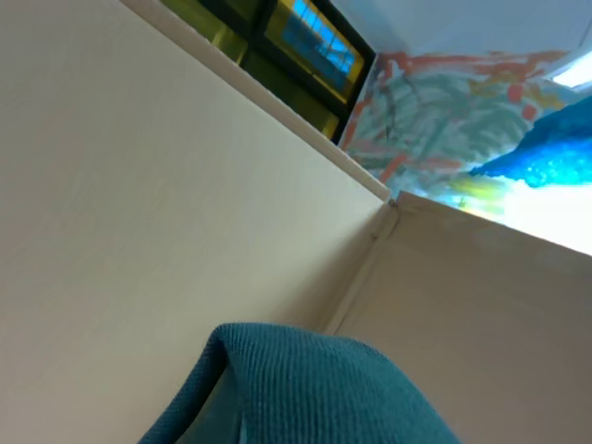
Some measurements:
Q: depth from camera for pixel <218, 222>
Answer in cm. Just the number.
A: 76.9
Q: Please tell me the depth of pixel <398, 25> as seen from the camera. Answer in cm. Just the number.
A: 269.9
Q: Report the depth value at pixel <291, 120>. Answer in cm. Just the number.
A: 80.4
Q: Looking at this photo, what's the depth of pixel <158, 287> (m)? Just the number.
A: 0.718
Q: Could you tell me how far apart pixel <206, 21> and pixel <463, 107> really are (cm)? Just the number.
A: 167.1
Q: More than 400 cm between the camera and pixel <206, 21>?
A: no
